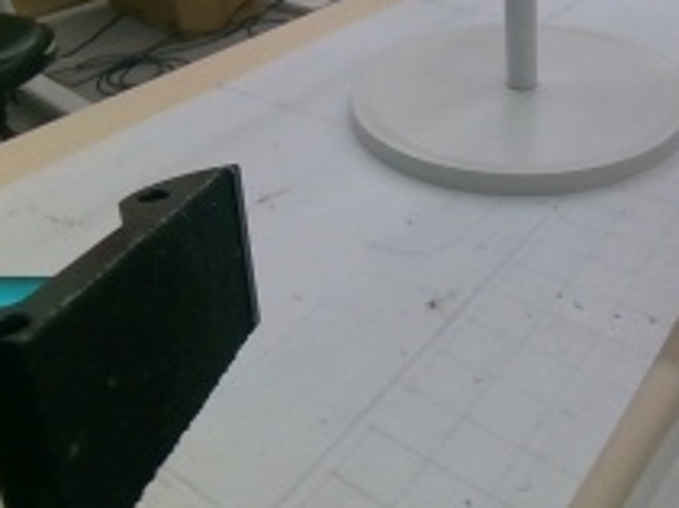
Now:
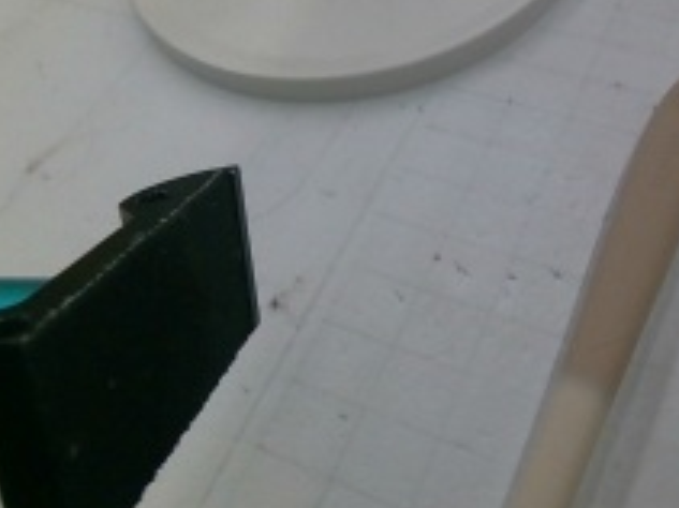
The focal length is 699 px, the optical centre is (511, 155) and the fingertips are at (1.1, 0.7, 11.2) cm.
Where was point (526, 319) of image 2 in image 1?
[626, 343]
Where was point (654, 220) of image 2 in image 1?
out of view
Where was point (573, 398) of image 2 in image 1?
[667, 375]
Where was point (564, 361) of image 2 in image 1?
[659, 356]
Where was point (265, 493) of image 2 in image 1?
[411, 418]
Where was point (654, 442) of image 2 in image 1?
out of view
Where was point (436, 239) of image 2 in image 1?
[560, 285]
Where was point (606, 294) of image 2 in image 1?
out of view
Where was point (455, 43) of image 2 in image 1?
[588, 166]
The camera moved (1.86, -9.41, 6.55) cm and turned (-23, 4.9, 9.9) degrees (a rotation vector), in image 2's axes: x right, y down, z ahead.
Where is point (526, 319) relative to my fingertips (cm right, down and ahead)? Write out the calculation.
Same point in image 1: (626, 343)
Lens distortion: small
With the camera's turn undone = (626, 343) rotated by (23, -4.9, -9.9) degrees = (569, 41)
Parallax in y = 41 − 319 = -278 px
Pixels from centre = 41 − 155 = -114 px
Depth = (focal length × move down − pixels from centre × move ahead) / parallax = (699 × (-9.41) − (-114) × 6.55) / (-278) = (-6577.59 − (-746.7)) / (-278) = -5830.89 / (-278) = 21.0 cm
Right of the camera = (x − centre x) × depth / focal length = (526 − 511) × 21.0 / 699 = 0.5 cm
Down from the camera = (y − centre y) × depth / focal length = (319 − 155) × 21.0 / 699 = 4.9 cm
Offset = (right, down, depth) − fingertips = (0.5, 4.9, 21.0) − (1.1, 0.7, 11.2) = (-0.6, 4.2, 9.8) cm
Between the fingers? no
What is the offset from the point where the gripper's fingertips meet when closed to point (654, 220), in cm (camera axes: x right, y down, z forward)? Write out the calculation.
Same point in image 1: out of view, so can't triangulate
Depth by eye ≈ 21.1 cm
Right of the camera = (x − centre x) × depth / focal length = (654 − 511) × 21.1 / 699 = 4.3 cm
Down from the camera = (y − centre y) × depth / focal length = (220 − 155) × 21.1 / 699 = 2.0 cm
Offset = (right, down, depth) − fingertips = (4.3, 2.0, 21.1) − (1.1, 0.7, 11.2) = (3.2, 1.3, 9.9) cm
Between the fingers? no
